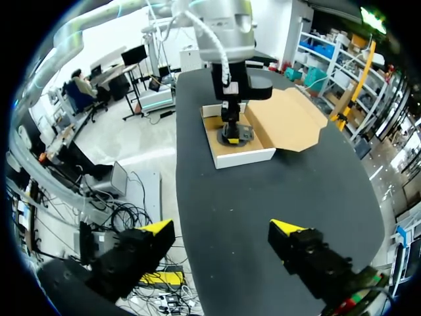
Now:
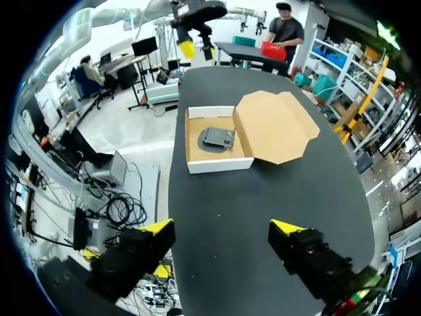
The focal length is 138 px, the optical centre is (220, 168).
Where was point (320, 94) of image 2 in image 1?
[312, 86]
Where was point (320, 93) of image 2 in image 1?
[312, 86]
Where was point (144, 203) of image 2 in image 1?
[149, 212]
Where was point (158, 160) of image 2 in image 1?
[159, 167]
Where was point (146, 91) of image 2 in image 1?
[139, 99]
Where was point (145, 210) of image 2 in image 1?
[151, 219]
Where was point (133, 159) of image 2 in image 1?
[133, 168]
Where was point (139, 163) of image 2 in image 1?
[140, 172]
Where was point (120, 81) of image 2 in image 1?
[112, 93]
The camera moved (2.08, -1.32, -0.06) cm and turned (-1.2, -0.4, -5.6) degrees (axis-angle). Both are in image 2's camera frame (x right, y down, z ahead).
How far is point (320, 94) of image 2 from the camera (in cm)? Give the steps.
In image 1: (312, 86)
Lens distortion: too large to triangulate
Estimated depth ≈ 185.4 cm
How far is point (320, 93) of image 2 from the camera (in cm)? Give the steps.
In image 1: (312, 86)
Lens distortion: too large to triangulate
Estimated depth ≈ 184.4 cm
